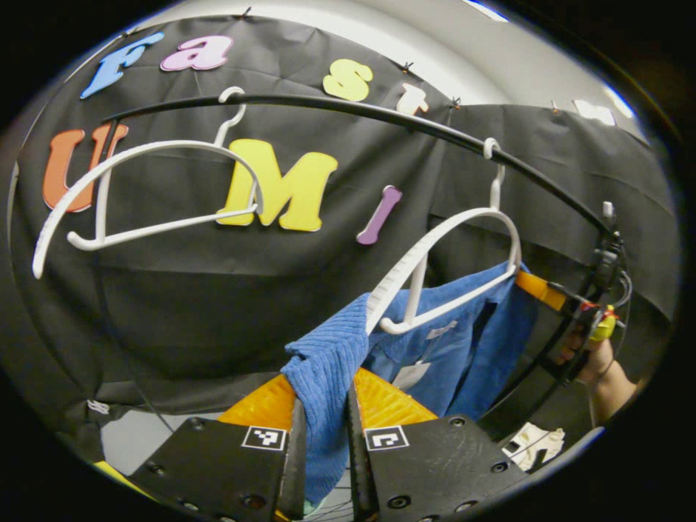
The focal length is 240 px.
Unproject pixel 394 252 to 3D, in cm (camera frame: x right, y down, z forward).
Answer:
(19.2, -3.8, 96.6)

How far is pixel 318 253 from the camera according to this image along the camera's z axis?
0.773 meters

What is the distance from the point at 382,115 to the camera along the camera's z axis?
187mm

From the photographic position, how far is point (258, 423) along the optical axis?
65mm

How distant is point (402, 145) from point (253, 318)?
0.898m

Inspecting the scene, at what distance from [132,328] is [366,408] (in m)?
0.830

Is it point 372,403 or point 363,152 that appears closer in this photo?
point 372,403

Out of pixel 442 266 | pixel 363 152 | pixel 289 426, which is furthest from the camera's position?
pixel 442 266

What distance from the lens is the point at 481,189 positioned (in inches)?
32.08

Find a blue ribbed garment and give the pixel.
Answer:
(448, 349)

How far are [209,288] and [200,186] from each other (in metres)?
0.336

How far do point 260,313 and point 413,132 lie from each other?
3.189 feet

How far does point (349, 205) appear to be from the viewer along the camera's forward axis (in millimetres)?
772

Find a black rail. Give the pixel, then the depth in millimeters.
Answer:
(371, 109), 184 millimeters

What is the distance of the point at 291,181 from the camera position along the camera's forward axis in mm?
625

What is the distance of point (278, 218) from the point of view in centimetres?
65.3

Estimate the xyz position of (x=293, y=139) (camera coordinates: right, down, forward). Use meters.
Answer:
(-0.148, -0.399, 0.587)

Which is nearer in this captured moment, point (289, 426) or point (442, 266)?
point (289, 426)

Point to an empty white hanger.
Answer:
[144,186]

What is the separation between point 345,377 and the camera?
3.96 inches
